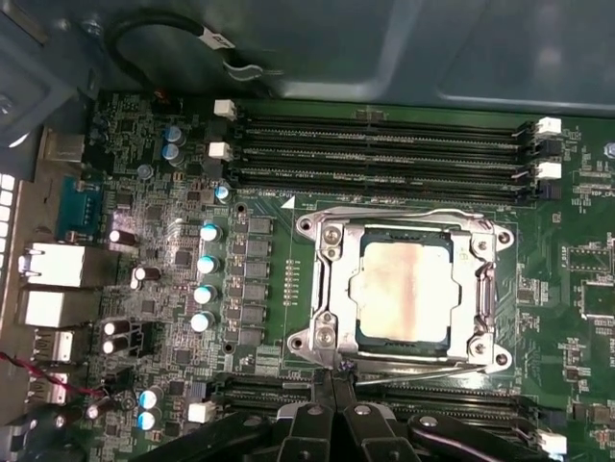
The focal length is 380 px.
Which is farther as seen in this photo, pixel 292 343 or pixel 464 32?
pixel 292 343

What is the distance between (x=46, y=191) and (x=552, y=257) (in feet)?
0.77

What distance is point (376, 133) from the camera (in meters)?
0.18

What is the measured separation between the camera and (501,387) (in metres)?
0.17

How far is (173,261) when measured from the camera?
0.609 ft

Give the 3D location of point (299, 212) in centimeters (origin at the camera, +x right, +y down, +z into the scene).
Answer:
(-0.3, -1.2, 18.6)

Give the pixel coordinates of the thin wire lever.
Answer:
(419, 375)

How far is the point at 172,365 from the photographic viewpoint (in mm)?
180

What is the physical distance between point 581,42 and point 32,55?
0.624ft

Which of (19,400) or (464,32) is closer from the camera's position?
(464,32)

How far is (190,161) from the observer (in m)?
0.19

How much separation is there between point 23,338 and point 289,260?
11.9cm

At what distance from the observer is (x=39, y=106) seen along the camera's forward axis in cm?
13.7

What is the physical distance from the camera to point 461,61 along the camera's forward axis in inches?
6.03

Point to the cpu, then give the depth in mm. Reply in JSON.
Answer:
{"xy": [403, 290], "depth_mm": 172}

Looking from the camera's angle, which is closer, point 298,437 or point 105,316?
point 298,437

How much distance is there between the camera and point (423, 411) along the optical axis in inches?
6.74

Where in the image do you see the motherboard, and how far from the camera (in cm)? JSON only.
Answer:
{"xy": [145, 250], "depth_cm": 18.7}

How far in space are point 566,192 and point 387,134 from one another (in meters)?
0.09

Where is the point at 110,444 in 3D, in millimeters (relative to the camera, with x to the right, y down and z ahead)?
(-92, 98, 177)
